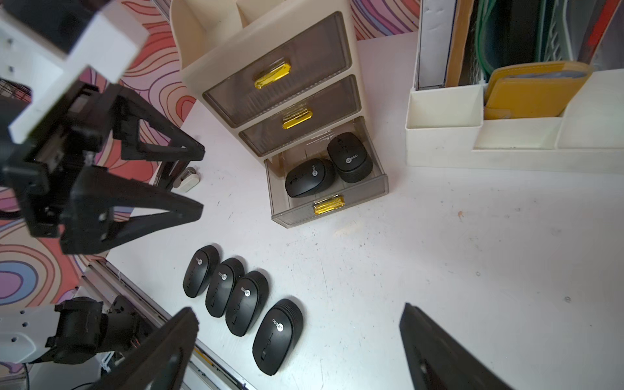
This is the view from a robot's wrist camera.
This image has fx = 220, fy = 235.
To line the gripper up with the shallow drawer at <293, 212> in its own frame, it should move 1.7 centimeters left and 9.5 centimeters down.
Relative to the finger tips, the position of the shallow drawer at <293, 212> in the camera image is higher.
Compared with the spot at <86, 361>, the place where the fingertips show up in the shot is higher.
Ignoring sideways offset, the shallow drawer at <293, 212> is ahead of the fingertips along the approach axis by 24.6 centimeters.
